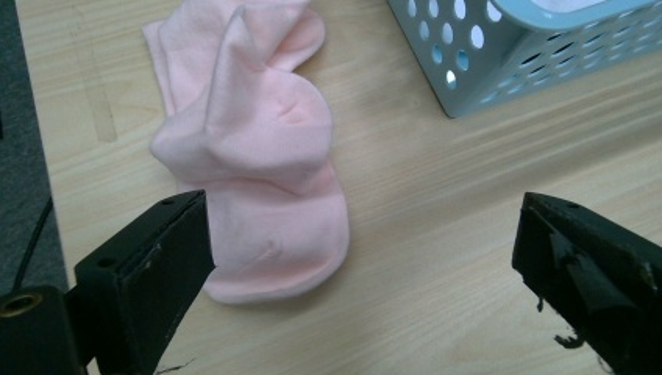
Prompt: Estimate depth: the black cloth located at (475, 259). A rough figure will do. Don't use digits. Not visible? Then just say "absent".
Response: absent

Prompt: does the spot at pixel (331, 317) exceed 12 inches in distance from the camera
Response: no

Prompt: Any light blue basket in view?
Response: yes

